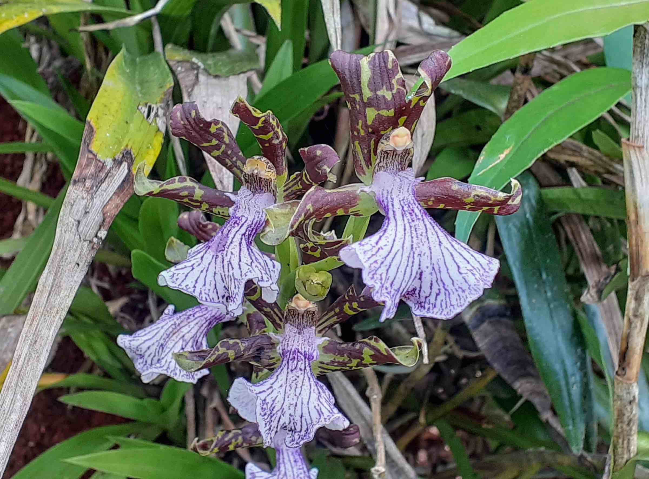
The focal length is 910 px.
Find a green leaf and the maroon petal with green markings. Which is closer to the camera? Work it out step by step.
Green leaf: at (546, 309), depth ≈ 43.7 cm
Maroon petal with green markings: at (370, 102), depth ≈ 30.6 cm
Comparison: 30.6 < 43.7
Closer: maroon petal with green markings
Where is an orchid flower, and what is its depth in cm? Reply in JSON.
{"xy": [400, 196], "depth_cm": 30.9}
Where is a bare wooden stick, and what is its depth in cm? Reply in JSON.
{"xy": [376, 422], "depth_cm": 41.1}
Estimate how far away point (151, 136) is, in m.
0.377
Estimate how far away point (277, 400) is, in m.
0.320
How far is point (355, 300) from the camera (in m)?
0.345
